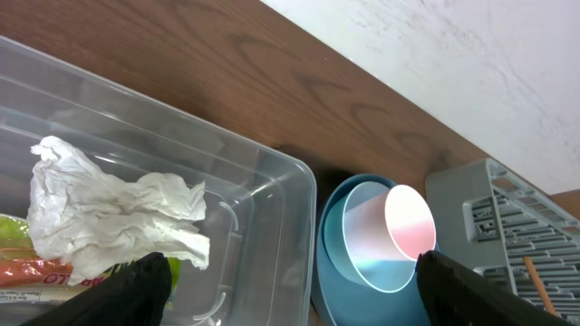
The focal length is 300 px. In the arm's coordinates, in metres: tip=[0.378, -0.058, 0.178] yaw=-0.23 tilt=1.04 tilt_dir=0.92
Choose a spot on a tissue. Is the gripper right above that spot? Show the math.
Tissue: at (108, 217)
Spot straight below the gripper: (157, 287)
Gap right in the picture ≈ -0.048 m
Gap up in the picture ≈ 0.042 m
Picture right, in the arm's axes = (cos(yaw), sin(yaw)) = (cos(-0.23), sin(-0.23)) = (0.974, -0.228)
Picture up, in the arm's axes = (-sin(yaw), cos(yaw)) = (0.228, 0.974)
Move = gap right × picture right + gap up × picture up = -0.048 × (0.974, -0.228) + 0.042 × (0.228, 0.974) = (-0.037, 0.052) m
Target = tip + move = (0.378, -0.058) + (-0.037, 0.052) = (0.341, -0.006) m
Distance to move = √((-0.037)² + 0.052²) = 0.064 m
Lined up (within 0.02 m)? 0.064 ≥ 0.02, so no
